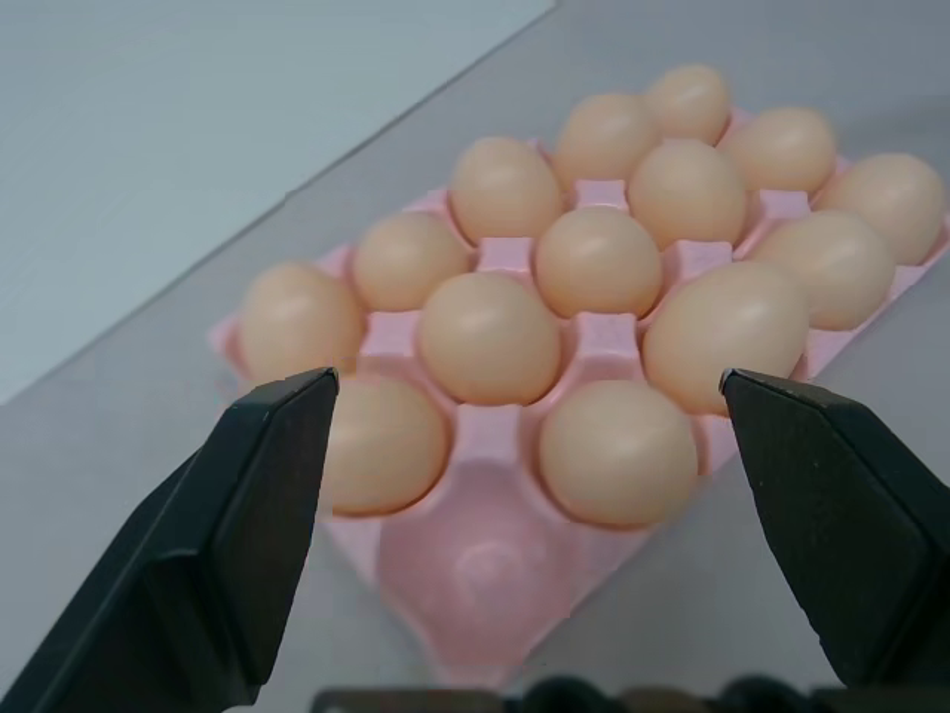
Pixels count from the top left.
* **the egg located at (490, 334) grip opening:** 4.1 centimetres
